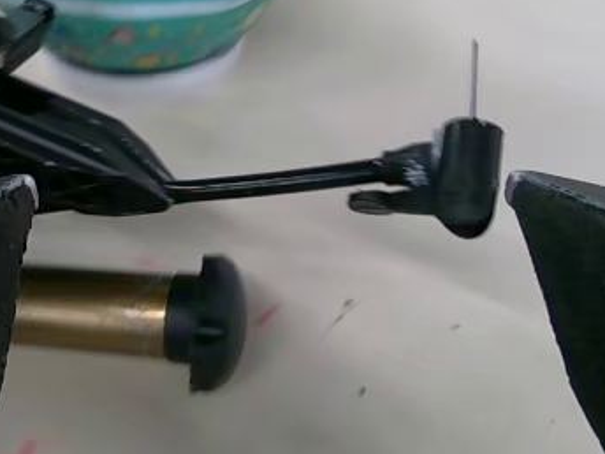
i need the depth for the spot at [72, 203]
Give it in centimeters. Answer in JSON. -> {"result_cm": 21.6}
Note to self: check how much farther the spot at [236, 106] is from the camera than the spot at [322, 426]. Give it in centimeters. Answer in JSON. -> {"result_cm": 11.1}
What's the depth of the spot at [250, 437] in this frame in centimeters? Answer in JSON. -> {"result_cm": 22.2}
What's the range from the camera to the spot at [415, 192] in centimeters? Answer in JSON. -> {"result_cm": 20.8}
